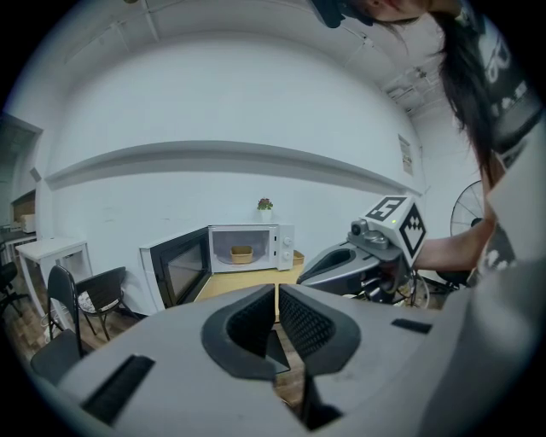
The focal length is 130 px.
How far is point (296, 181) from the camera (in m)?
1.007
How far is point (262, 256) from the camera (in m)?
0.736
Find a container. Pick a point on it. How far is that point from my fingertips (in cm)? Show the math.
Where the fingertips would meet: at (283, 277), depth: about 11.0 cm
Container: at (240, 259), depth: about 62.2 cm
Forward = object depth - fingertip depth = 62.2 - 11.0 = 51.2 cm
Right of the fingertips: about -18.2 cm
Down from the fingertips: about 15.3 cm
Straight-line distance = sqrt(forward^2 + right^2 + down^2) = sqrt(51.2^2 + (-18.2)^2 + 15.3^2) = 56.5 cm
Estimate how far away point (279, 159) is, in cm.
96.2
